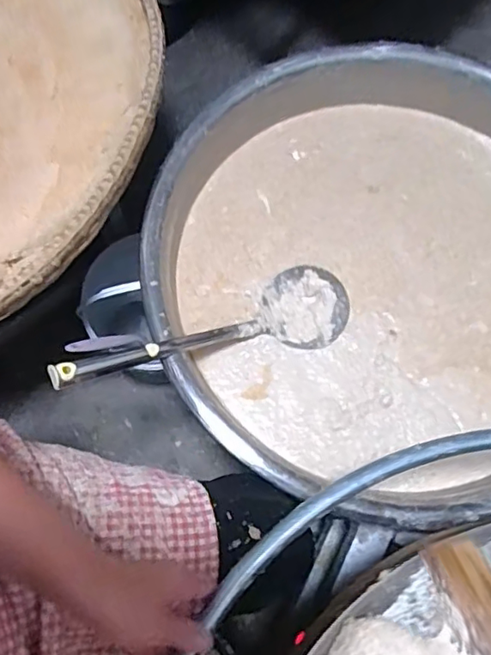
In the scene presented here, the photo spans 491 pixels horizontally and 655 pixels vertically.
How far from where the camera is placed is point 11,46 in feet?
2.354

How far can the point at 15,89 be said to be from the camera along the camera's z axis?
0.699m

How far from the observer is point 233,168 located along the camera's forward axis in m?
0.788

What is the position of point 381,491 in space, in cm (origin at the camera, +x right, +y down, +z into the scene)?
(15.7, 19.1, 67.2)

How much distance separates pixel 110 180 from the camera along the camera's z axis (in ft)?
2.132

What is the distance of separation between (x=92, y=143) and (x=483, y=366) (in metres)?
0.553

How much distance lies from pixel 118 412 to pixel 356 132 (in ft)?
2.007

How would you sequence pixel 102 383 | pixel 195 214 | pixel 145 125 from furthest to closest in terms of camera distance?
1. pixel 102 383
2. pixel 195 214
3. pixel 145 125

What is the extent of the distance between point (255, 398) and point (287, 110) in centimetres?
39.5

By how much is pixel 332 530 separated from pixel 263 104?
579 mm

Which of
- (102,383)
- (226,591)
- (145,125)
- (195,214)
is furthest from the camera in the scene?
(102,383)

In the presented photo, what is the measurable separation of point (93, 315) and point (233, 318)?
289mm

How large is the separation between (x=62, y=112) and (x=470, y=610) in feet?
2.165

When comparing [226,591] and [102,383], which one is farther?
[102,383]

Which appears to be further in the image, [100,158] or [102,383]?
[102,383]

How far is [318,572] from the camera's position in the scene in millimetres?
758

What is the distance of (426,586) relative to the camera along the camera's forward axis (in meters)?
0.425

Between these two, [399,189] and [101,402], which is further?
[101,402]

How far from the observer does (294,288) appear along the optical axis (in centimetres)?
74.3

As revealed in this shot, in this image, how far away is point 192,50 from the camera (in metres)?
1.145

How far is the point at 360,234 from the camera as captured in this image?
2.479 feet

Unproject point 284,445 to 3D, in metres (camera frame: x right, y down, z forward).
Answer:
(0.046, 0.140, 0.677)

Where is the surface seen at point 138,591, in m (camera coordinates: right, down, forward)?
(-0.074, 0.182, 0.388)
